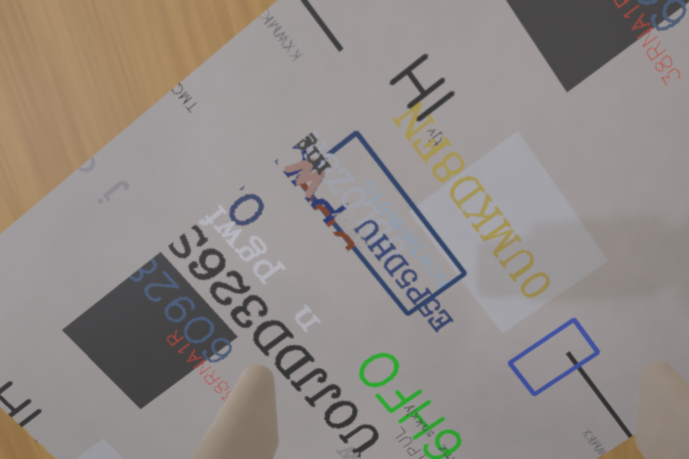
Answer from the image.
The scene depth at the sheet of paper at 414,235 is 19.7 cm.
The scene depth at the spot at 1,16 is 17.8 cm.
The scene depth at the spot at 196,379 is 21.0 cm.
